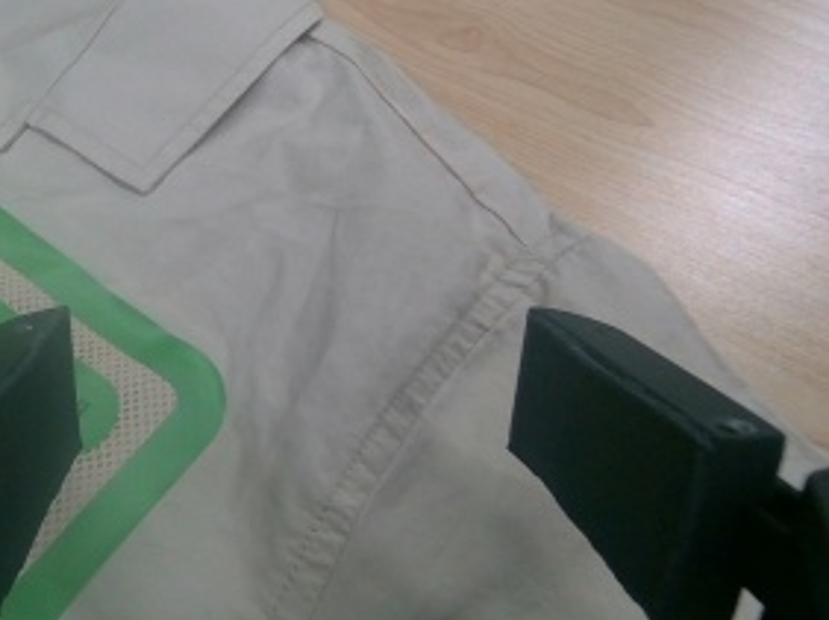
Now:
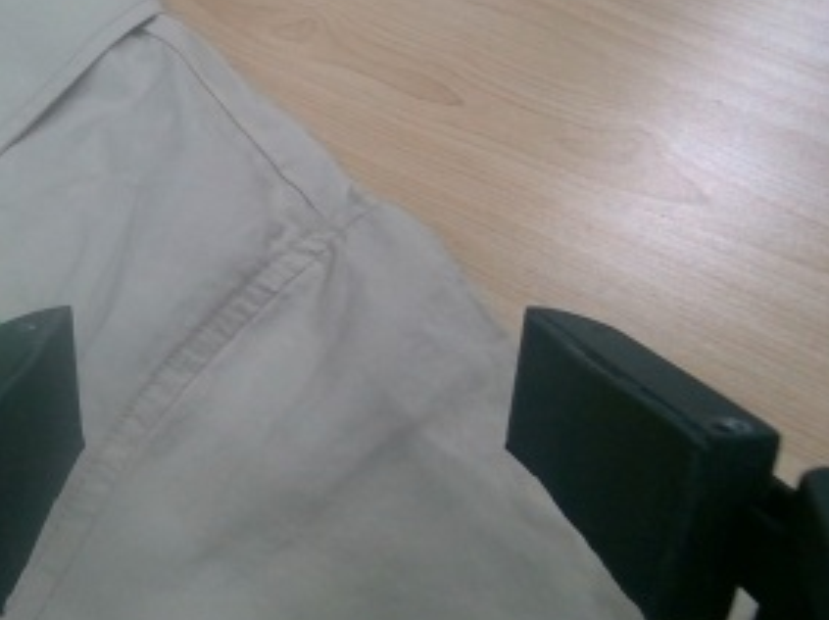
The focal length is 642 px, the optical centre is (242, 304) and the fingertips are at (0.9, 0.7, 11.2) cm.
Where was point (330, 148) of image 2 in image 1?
[519, 170]
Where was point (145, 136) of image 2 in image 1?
[329, 152]
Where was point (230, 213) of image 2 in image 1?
[440, 241]
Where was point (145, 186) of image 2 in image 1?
[340, 208]
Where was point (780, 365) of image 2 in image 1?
out of view
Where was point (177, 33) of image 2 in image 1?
[345, 41]
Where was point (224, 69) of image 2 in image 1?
[404, 81]
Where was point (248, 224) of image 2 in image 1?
[461, 255]
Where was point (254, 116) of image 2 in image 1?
[440, 134]
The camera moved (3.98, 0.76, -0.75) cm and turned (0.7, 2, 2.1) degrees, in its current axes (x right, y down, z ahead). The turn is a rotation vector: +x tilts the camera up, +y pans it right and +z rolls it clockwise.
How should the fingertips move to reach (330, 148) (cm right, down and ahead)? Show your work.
In image 1: (519, 170)
Lens distortion: small
With the camera's turn undone = (519, 170) rotated by (-0.7, -2, -2.1) degrees = (487, 171)
Disparity in x = 487 - 330 = 157 px
Pixels from centre = 487 - 242 = 245 px
Depth = (focal length * move right - pixels from centre * move ahead) / disparity = (642 * 3.98 - 245 * (-0.75)) / 157 = (2555.16 - (-183.75)) / 157 = 2738.91 / 157 = 17.4 cm
Right of the camera = (x - centre x) * depth / focal length = (330 - 242) * 17.4 / 642 = 2.4 cm
Down from the camera = (y - centre y) * depth / focal length = (148 - 304) * 17.4 / 642 = -4.2 cm
From the fingertips = (right, down, depth) - fingertips = (2.4, -4.2, 17.4) - (0.9, 0.7, 11.2) = (1.5, -4.9, 6.2) cm
Is that point where the fingertips would close? no
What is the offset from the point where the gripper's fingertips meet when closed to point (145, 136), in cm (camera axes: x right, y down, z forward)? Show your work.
In image 1: (329, 152)
Lens distortion: small
With the camera's turn undone = (329, 152) rotated by (-0.7, -2, -2.1) degrees = (301, 158)
Disparity in x = 301 - 145 = 156 px
Pixels from centre = 301 - 242 = 59 px
Depth = (focal length * move right - pixels from centre * move ahead) / disparity = (642 * 3.98 - 59 * (-0.75)) / 156 = (2555.16 - (-44.25)) / 156 = 2599.41 / 156 = 16.7 cm
Right of the camera = (x - centre x) * depth / focal length = (145 - 242) * 16.7 / 642 = -2.5 cm
Down from the camera = (y - centre y) * depth / focal length = (136 - 304) * 16.7 / 642 = -4.4 cm
From the fingertips = (right, down, depth) - fingertips = (-2.5, -4.4, 16.7) - (0.9, 0.7, 11.2) = (-3.4, -5.1, 5.5) cm
Is that point where the fingertips would close? no
